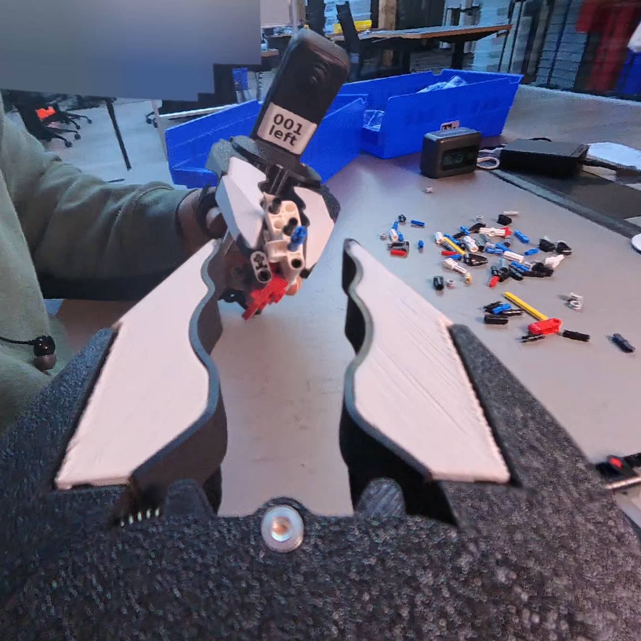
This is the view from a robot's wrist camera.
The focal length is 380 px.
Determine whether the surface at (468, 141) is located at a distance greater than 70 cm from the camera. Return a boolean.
false
